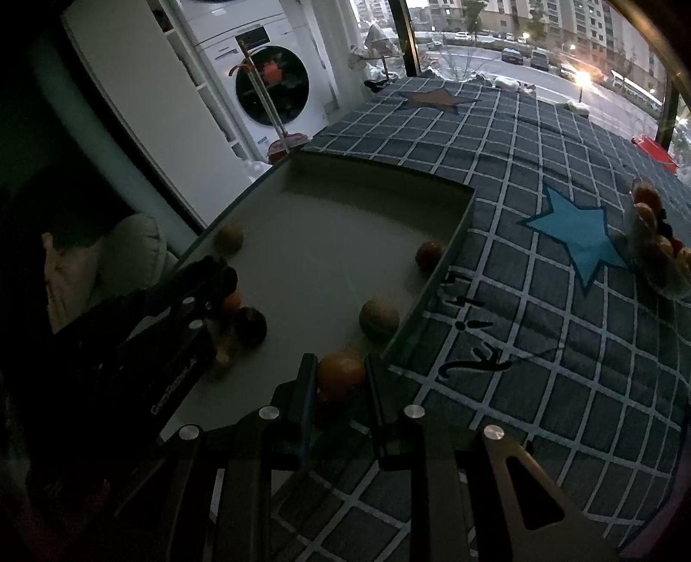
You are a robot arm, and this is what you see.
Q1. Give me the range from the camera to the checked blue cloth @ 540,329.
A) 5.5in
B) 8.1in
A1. A

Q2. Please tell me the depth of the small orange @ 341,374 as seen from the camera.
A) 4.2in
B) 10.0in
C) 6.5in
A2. A

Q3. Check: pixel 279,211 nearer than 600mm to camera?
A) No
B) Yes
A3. B

